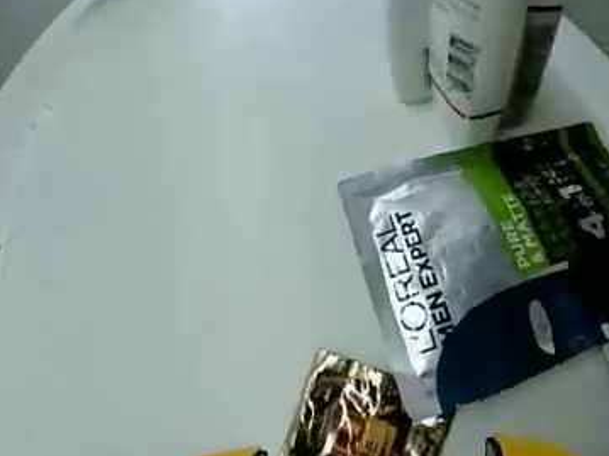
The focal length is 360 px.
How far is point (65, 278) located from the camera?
219 millimetres

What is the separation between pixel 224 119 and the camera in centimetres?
23.8

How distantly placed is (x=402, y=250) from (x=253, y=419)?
0.102m

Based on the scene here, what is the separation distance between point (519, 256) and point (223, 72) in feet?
0.836

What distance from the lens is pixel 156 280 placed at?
0.626ft

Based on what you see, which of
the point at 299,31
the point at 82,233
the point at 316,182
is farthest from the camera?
the point at 299,31

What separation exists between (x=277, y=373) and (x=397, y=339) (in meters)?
0.055

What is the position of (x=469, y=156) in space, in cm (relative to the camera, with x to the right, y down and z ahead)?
(8.2, -3.9, 16.8)

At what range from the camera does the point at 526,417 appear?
0.109 meters

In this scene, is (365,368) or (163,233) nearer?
(365,368)

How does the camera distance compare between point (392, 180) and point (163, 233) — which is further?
point (163, 233)

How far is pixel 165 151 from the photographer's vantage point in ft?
0.794

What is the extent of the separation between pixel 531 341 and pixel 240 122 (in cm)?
21.1

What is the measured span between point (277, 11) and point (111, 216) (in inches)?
9.43

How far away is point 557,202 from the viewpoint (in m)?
0.143

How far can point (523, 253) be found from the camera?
0.450 ft

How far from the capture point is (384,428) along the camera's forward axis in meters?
0.124

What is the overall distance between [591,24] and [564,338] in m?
0.283

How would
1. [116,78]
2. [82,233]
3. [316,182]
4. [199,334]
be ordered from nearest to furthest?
[199,334], [316,182], [82,233], [116,78]

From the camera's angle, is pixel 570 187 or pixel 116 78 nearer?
pixel 570 187

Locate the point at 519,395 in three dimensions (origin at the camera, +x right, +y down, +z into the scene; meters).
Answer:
(0.086, 0.067, 0.114)

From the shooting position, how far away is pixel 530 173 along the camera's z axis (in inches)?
6.11

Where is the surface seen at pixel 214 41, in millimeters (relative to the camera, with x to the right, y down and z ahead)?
(-94, -181, 309)
